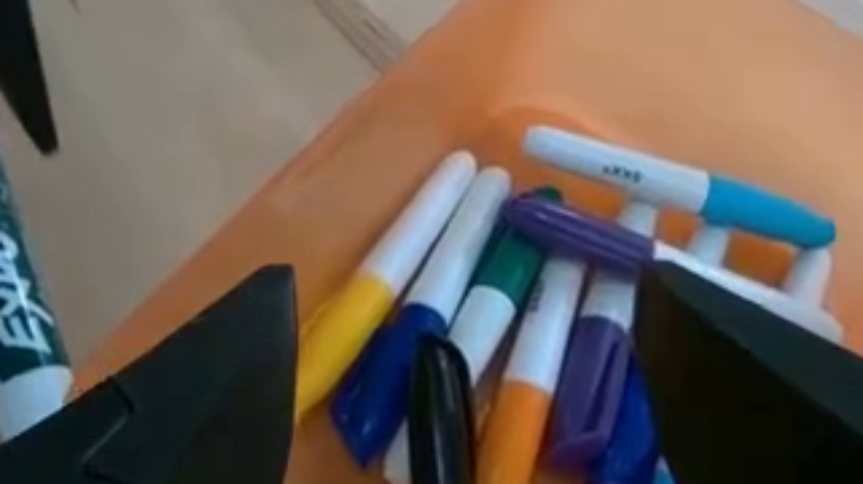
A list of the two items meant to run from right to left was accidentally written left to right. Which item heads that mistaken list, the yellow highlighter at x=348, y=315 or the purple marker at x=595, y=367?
The yellow highlighter.

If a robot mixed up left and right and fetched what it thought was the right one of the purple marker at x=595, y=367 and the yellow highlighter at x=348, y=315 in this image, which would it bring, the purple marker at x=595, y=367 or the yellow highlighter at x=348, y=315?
The yellow highlighter.

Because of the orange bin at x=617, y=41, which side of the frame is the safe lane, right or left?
Left.

